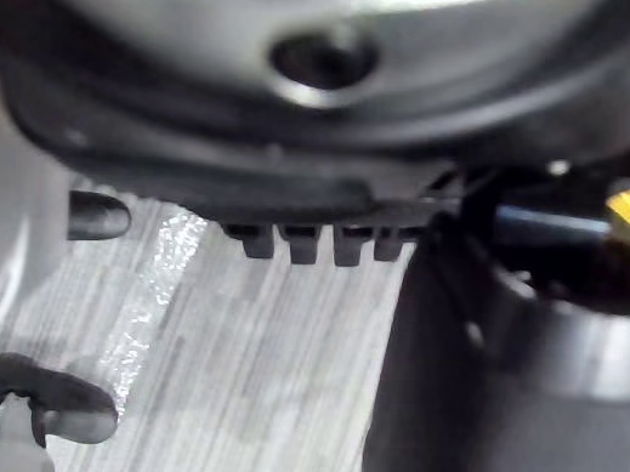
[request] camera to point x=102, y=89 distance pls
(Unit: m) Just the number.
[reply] 0.055
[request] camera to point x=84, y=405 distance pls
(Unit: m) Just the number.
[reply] 0.526
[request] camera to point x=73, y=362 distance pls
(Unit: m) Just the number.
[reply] 0.581
